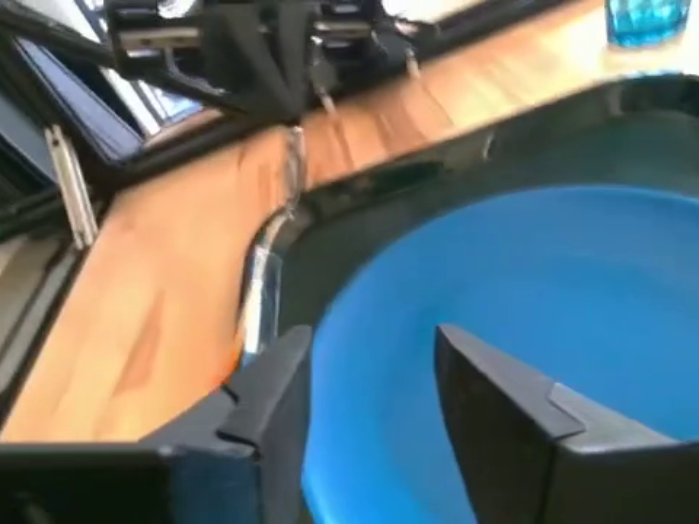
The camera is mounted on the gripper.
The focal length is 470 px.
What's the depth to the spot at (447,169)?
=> approx. 0.39 m
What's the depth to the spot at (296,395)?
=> approx. 0.08 m
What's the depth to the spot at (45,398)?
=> approx. 0.36 m
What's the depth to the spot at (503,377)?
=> approx. 0.08 m
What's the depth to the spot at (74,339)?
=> approx. 0.40 m
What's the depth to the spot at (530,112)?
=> approx. 0.38 m
